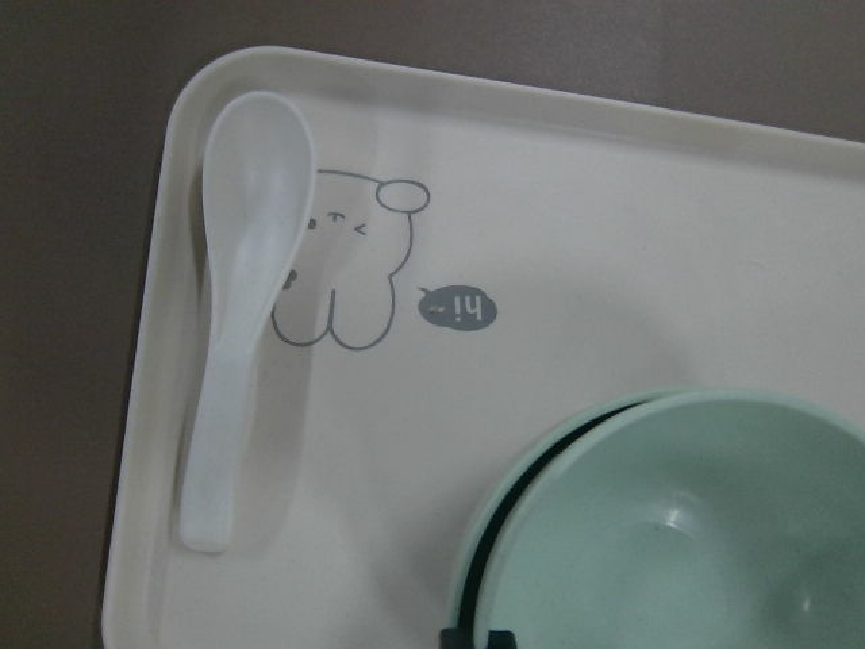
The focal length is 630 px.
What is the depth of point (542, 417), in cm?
22.7
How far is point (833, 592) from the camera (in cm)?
19.1
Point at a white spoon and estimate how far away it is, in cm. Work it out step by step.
Location: (250, 313)
Endpoints: (240, 461), (264, 92)
Size in pixels = √((264 - 240)² + (461 - 92)²) = 370 px
Physical size ≈ 11.7 cm
Distance from the camera = focal length · physical size / size in pixels = 630 · 11.7 / 370 = 19.9 cm
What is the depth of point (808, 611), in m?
0.195
